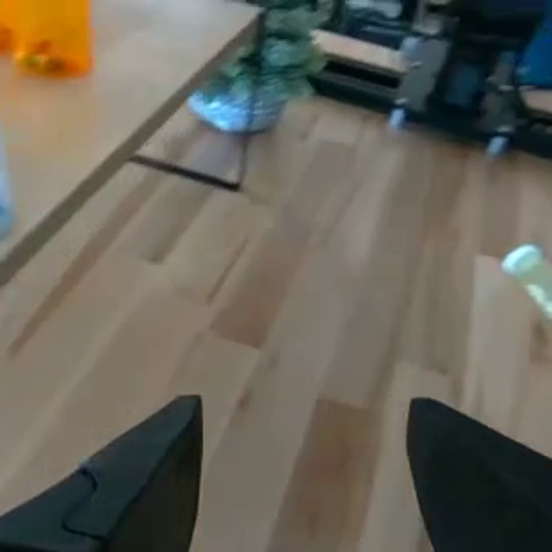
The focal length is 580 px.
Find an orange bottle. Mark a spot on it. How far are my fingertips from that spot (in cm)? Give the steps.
Where the fingertips would meet: pixel (317, 426), depth ≈ 11.0 cm
Orange bottle: pixel (52, 29), depth ≈ 27.5 cm
Ahead = object depth - fingertip depth = 27.5 - 11.0 = 16.5 cm
Right of the fingertips ≈ -11.1 cm
Down from the fingertips ≈ -16.1 cm
Straight-line distance = √(ahead² + right² + down²) = √(16.5² + (-11.1)² + (-16.1)²) = 25.6 cm
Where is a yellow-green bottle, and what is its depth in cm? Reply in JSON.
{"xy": [527, 266], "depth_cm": 44.7}
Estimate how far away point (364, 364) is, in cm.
37.8
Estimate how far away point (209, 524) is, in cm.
29.0
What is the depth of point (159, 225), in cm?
44.8
